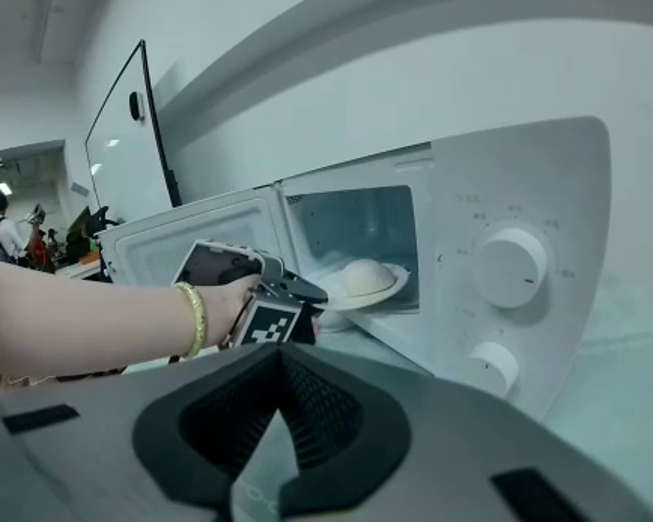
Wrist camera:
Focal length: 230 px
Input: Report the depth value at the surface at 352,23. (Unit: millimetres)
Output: 472 mm from the camera.
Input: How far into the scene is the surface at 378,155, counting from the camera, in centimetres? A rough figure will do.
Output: The depth is 21 cm.
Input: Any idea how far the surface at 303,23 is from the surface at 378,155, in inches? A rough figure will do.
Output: I get 26 in.
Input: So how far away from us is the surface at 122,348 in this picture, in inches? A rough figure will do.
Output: The surface at 122,348 sits about 5 in away.
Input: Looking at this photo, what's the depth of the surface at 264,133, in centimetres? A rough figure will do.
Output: Estimated at 73 cm.
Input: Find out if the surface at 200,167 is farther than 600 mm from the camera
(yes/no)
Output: yes
